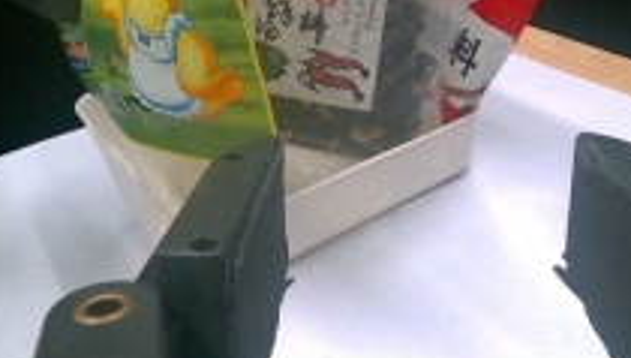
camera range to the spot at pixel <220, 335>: 7 cm.
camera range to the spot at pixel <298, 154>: 44 cm.
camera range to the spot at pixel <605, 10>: 163 cm.
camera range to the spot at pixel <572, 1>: 168 cm.
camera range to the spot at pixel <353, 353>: 34 cm.
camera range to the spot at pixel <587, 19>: 167 cm.
